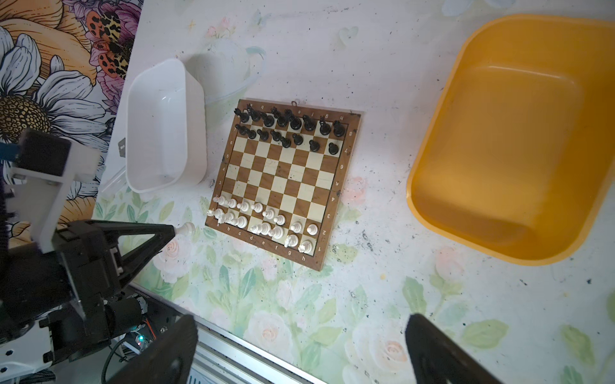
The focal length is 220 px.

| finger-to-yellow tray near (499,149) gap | 13 in. |
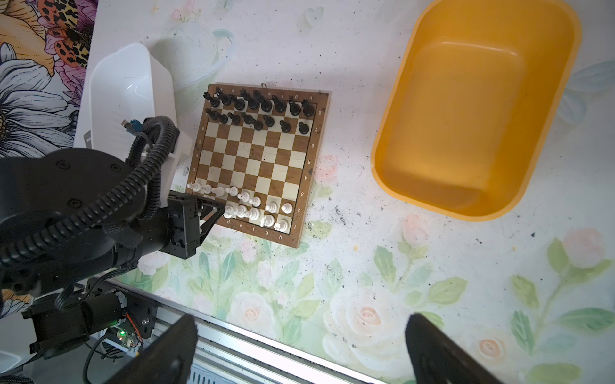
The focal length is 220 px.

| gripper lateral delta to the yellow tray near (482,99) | Right by 10 in. |
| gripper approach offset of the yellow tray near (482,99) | 10 in. |
